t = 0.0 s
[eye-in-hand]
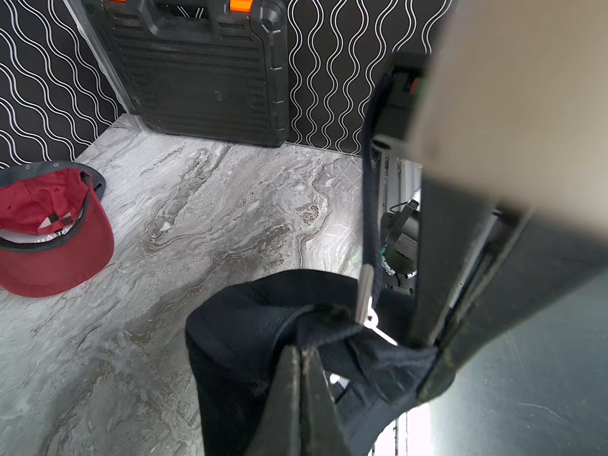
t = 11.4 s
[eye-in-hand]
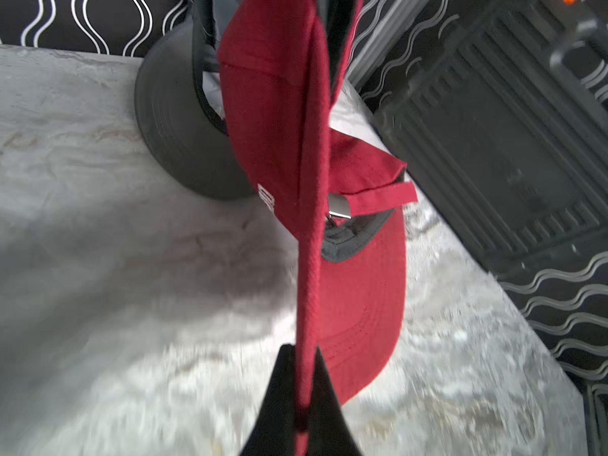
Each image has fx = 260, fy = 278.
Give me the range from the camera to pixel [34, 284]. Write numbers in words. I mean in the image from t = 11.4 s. one hundred fifty-two millimetres
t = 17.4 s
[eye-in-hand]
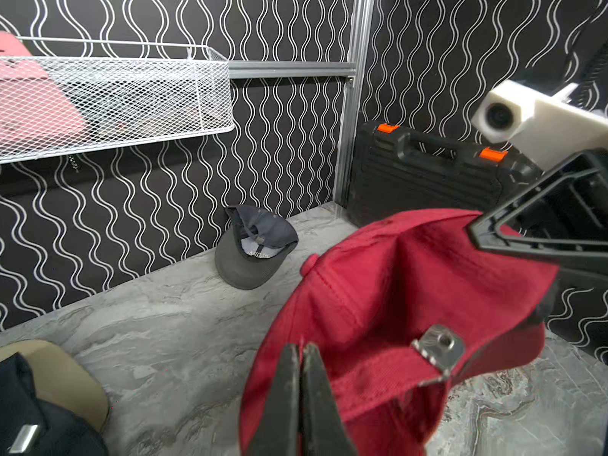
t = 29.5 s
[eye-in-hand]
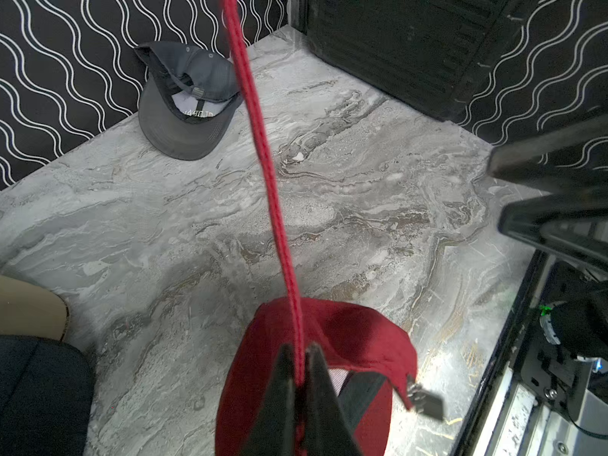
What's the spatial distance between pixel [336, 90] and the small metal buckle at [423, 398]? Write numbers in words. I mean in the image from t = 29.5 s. five hundred thirty-six millimetres
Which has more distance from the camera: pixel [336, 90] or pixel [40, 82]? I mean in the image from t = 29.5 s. pixel [336, 90]
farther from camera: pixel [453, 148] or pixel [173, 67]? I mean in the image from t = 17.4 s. pixel [453, 148]
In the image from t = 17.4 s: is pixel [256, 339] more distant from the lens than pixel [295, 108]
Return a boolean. false
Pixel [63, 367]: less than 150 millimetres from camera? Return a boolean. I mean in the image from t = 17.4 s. false
